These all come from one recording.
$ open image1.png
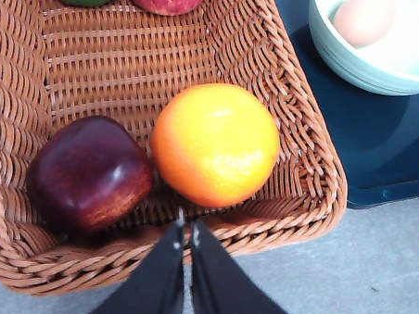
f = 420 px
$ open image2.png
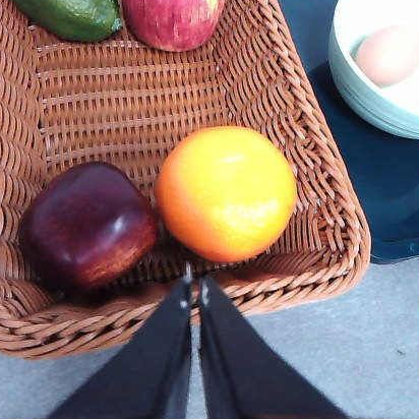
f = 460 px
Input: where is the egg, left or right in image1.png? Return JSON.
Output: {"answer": "right"}
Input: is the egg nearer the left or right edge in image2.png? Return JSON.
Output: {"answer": "right"}
